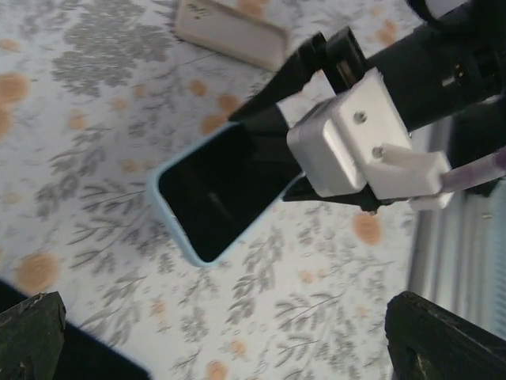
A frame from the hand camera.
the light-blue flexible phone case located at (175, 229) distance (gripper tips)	5.0 in
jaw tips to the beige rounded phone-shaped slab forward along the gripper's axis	16.1 in
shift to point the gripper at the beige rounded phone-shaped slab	0.4 in left; 2.9 in up
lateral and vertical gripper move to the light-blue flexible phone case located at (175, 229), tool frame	1.2 in left; 1.7 in down
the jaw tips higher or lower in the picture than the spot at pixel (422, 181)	lower
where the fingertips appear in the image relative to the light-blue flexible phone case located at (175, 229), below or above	below
